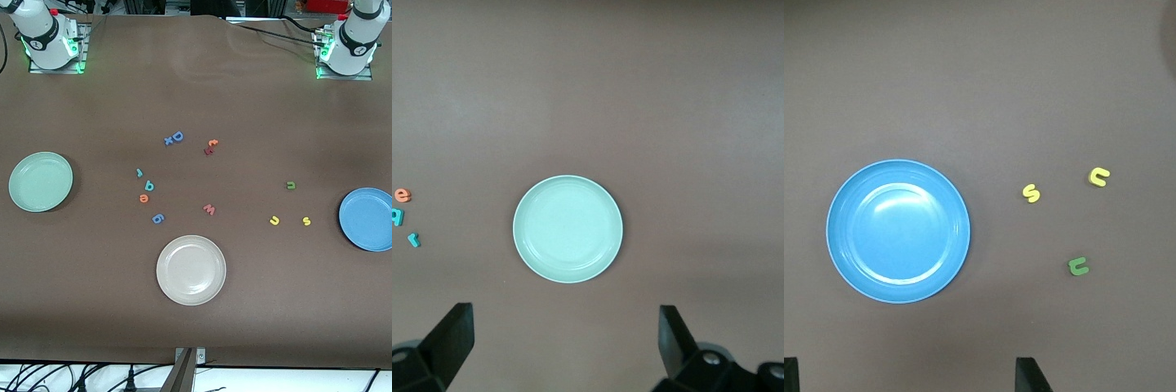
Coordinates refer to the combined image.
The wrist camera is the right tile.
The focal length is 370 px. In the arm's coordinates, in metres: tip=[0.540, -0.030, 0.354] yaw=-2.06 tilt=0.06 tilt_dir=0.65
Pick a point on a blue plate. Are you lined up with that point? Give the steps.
Blue plate: at (898, 231)
Where the gripper would land: (938, 254)
Offset right in the image: about -0.056 m
Offset up in the image: about 0.031 m
Image right, in the arm's axes = (cos(yaw), sin(yaw)) = (cos(-2.06), sin(-2.06)) = (-0.470, -0.883)
Image up, in the arm's axes = (-sin(yaw), cos(yaw)) = (0.883, -0.470)
Move = offset right * image right + offset up * image up = -0.056 * (-0.470, -0.883) + 0.031 * (0.883, -0.470) = (0.054, 0.035) m
Goal = tip + move = (0.540, -0.030) + (0.054, 0.035) = (0.594, 0.005) m
Distance to move = sqrt(0.054^2 + 0.035^2) = 0.064 m
Lined up (within 0.02 m)? 0.064 >= 0.02, so no
